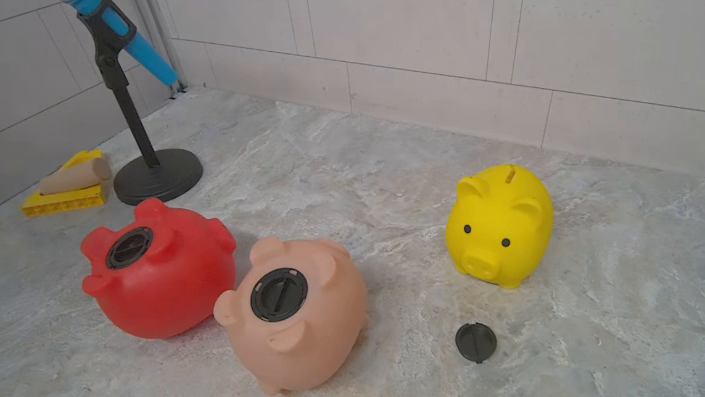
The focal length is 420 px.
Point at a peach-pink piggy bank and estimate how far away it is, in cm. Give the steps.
Location: (294, 318)
Endpoints: (243, 278), (349, 350)
Span in the image = sqrt((349 - 243)**2 + (350 - 278)**2) = 128 px
Physical span ~ 9.7 cm
Depth = focal length * physical span / span in the image = 420 * 9.7 / 128 = 31.8 cm
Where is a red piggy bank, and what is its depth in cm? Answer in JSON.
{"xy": [162, 267], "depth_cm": 34.3}
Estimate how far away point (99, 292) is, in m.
0.331
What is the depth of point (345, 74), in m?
0.688
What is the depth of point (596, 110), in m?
0.571
